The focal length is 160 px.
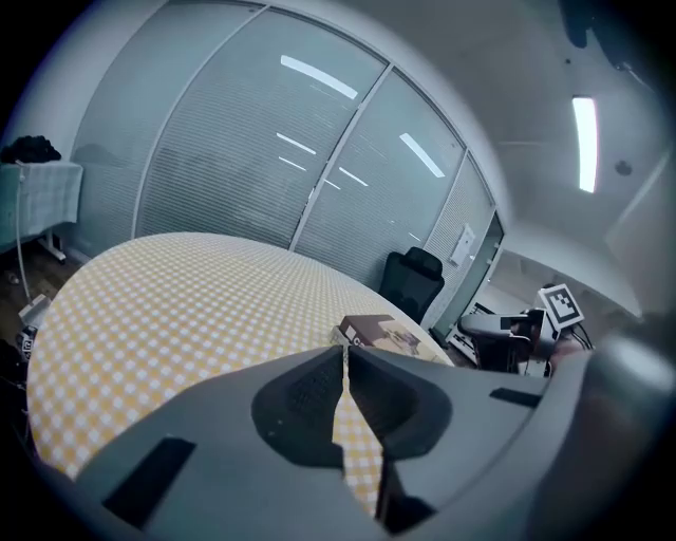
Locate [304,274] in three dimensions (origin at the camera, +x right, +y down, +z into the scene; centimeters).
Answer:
(-13.9, 1.7, 60.0)

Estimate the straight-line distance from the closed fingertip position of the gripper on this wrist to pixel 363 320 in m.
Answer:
0.205

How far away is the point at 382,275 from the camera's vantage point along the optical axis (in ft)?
4.484

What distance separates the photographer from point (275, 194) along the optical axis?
85.7cm

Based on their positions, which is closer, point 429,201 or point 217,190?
point 217,190

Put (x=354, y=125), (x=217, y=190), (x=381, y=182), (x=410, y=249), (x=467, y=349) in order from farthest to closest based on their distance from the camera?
(x=467, y=349), (x=410, y=249), (x=381, y=182), (x=354, y=125), (x=217, y=190)

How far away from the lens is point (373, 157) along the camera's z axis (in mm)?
956

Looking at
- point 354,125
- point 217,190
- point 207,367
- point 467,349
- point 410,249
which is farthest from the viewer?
point 467,349

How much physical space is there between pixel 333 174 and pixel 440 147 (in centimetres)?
107.7

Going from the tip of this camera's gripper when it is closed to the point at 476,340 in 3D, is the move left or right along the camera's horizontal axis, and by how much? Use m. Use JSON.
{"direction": "right", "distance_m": 0.189}

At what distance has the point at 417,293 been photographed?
1.173 m

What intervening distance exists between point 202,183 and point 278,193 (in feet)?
1.516

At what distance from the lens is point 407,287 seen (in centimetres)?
118.4

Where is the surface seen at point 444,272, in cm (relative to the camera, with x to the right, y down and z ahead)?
(120.2, 2.6, 167.4)

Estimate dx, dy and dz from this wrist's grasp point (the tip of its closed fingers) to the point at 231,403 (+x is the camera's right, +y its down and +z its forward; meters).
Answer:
(-0.055, 0.004, -0.061)

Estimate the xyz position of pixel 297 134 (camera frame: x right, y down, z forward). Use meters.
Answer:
(-0.258, -0.798, 0.757)

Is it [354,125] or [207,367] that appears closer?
[207,367]

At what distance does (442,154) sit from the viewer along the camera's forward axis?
1110 millimetres

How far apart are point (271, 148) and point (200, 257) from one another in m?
0.779

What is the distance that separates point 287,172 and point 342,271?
769mm

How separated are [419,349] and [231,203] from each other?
3.568 feet

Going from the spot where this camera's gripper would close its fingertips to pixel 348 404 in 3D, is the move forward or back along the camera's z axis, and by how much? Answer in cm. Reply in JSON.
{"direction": "forward", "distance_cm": 7.5}

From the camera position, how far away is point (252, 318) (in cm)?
26.1

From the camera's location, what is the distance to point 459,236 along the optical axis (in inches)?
61.36

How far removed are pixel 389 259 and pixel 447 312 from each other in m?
1.922

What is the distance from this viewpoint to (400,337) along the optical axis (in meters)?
0.303

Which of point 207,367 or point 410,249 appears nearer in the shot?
point 207,367
